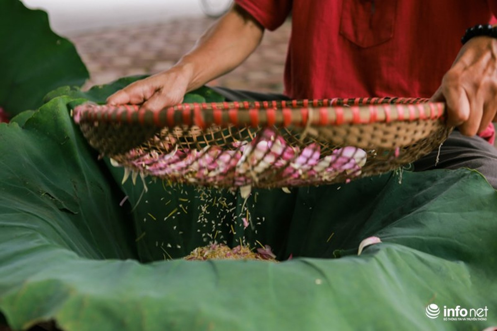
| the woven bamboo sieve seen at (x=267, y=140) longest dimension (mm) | 430 |
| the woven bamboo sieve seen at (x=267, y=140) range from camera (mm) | 1082 |
